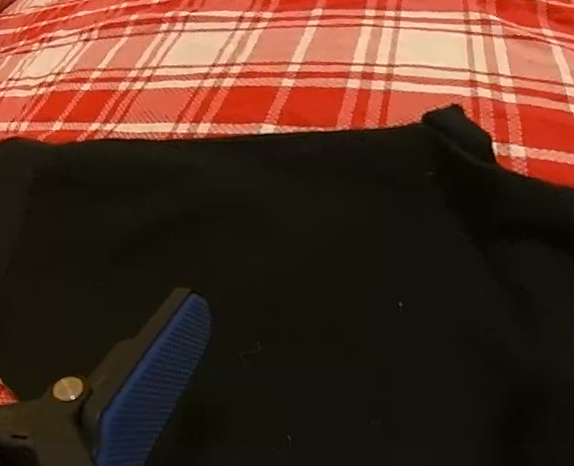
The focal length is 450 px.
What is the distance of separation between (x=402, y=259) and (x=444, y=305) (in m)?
0.023

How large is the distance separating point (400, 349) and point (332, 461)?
0.047 m

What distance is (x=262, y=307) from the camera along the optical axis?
16.6 cm

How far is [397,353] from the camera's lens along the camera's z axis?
0.146 metres

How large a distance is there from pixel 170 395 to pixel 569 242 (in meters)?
0.141

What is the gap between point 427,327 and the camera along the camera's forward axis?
0.147m

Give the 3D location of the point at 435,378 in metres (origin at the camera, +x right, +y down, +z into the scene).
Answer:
(0.047, 0.051, 0.139)

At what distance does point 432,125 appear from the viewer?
0.569 feet

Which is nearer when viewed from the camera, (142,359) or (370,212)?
(142,359)

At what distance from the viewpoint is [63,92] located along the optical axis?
1.003 ft

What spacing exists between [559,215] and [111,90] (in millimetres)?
289

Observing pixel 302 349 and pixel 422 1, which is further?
pixel 422 1

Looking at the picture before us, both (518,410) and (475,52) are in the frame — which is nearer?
(518,410)

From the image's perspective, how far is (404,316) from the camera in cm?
15.0

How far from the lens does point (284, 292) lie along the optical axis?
0.166m

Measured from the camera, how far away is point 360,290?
0.518 ft

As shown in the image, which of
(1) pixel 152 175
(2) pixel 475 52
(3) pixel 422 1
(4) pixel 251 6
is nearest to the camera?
(1) pixel 152 175

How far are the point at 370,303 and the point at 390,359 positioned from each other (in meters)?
0.021

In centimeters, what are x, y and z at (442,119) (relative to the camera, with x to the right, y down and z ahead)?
(6.3, -4.7, 17.1)

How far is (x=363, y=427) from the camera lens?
0.460 feet

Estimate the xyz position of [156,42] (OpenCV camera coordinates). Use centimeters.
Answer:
(-10.8, -14.1, 31.7)

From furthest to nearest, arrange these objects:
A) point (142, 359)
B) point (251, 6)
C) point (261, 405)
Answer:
point (251, 6) → point (261, 405) → point (142, 359)

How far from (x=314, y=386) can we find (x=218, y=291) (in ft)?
0.169
